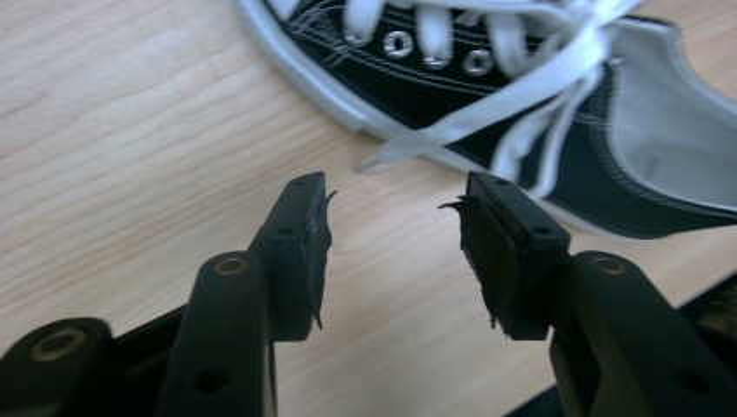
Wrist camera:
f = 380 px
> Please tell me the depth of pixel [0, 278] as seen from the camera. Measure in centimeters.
17.2
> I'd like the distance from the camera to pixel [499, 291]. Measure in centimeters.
8.9
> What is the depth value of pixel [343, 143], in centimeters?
19.0
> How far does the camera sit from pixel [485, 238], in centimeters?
9.8
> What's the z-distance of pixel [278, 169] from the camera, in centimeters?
18.6
